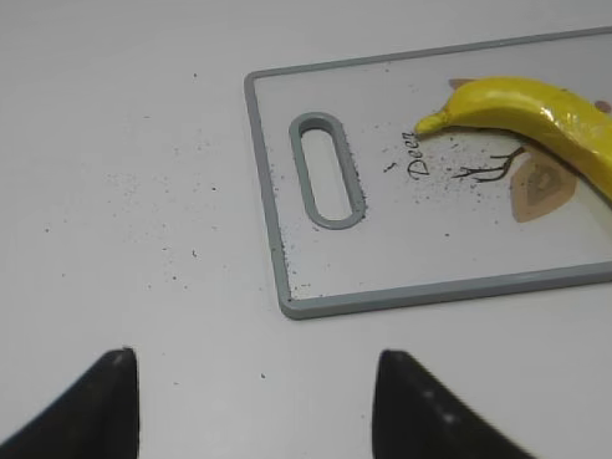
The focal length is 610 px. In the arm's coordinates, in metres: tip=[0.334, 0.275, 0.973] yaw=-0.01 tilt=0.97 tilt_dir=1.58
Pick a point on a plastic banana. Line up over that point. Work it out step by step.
Plastic banana: at (549, 115)
Going straight down, the gripper lands: below the image
Error right in the image: about 0.193 m
Error up in the image: about 0.262 m
Image right, in the arm's axes = (cos(yaw), sin(yaw)) = (cos(-0.01), sin(-0.01)) = (1.000, -0.010)
Image up, in the arm's axes = (-sin(yaw), cos(yaw)) = (0.010, 1.000)
Move = error right * image right + error up * image up = 0.193 * (1.000, -0.010) + 0.262 * (0.010, 1.000) = (0.196, 0.260) m
New position = tip + move = (0.334, 0.275) + (0.196, 0.260) = (0.530, 0.535) m
Distance to move = sqrt(0.196^2 + 0.260^2) = 0.326 m
Lined up to begin with (within 0.02 m)? 0.326 >= 0.02, so no
